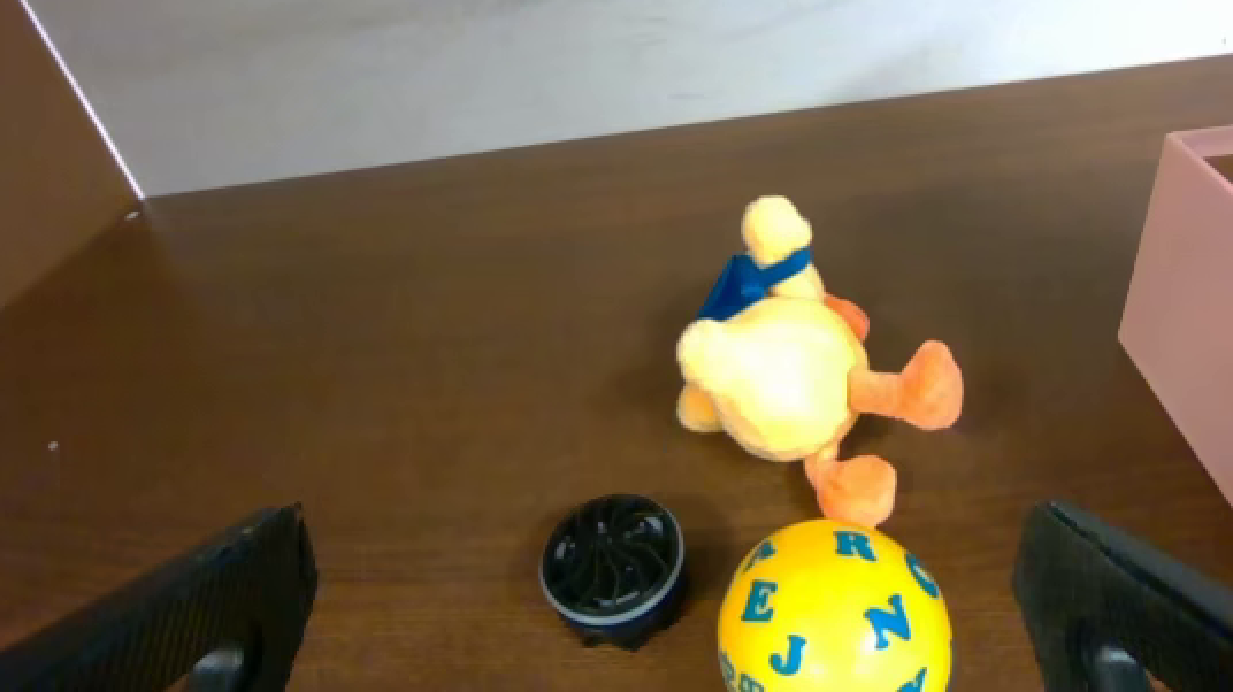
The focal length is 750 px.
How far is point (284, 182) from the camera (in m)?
0.660
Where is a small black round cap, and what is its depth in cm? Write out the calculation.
Position in the image: (613, 575)
Edge pixels: (560, 612), (679, 526)
Size in the image = sqrt((679 - 560)**2 + (612 - 526)**2) = 147 px
Physical size ~ 5.0 cm
Distance = focal length * physical size / size in the image = 750 * 5.0 / 147 = 25.5 cm
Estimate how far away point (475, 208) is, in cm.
56.1
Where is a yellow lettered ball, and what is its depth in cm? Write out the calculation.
Position in the image: (833, 614)
Edge pixels: (723, 605), (944, 605)
Size in the image = 944 - 723 = 221 px
Physical size ~ 6.4 cm
Distance = focal length * physical size / size in the image = 750 * 6.4 / 221 = 21.7 cm
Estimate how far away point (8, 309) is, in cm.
54.9
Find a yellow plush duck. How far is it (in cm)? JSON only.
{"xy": [783, 385], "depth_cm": 28.5}
